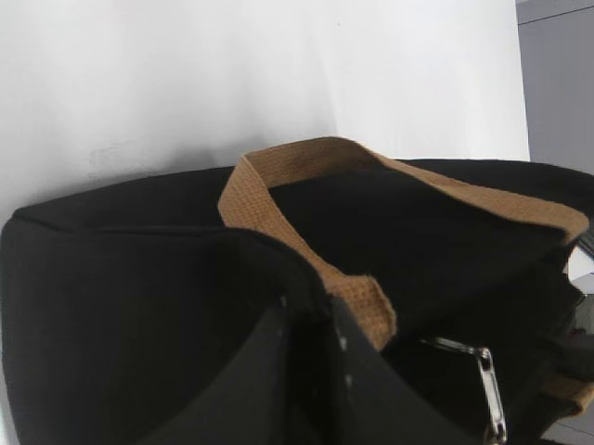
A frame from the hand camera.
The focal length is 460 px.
**Question:** What's the depth of the point at (491, 58) in this frame?
**Answer:** 59.9 cm

**Question:** Checking: how far is the point at (274, 31) from my camera right now?
**Answer:** 33.8 cm

**Question:** Depth ordering question: the point at (388, 71) in front of the point at (237, 64) relative to the camera? Yes or no?
**Answer:** No

**Question:** camera to the point at (492, 108) distance pls
**Answer:** 60.1 cm

**Question:** camera to the point at (27, 111) distance pls
**Answer:** 22.3 cm

**Question:** If I'm looking through this camera, how far away is the point at (399, 73)?
**Answer:** 45.4 cm

